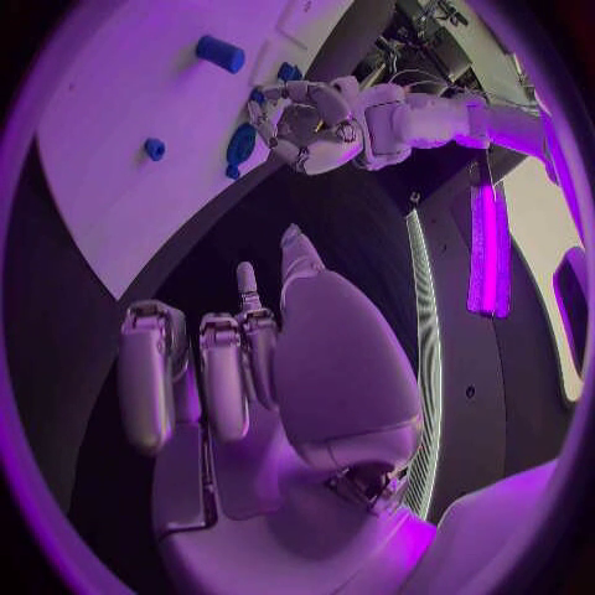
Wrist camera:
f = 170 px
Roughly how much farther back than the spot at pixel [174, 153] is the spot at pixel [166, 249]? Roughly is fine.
10 cm
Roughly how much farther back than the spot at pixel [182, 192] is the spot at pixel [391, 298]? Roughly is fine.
137 cm
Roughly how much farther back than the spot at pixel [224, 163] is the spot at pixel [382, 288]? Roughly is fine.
123 cm
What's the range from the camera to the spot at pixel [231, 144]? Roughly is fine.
19 cm
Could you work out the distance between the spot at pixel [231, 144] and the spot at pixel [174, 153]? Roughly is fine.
10 cm
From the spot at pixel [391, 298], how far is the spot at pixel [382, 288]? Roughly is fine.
20 cm
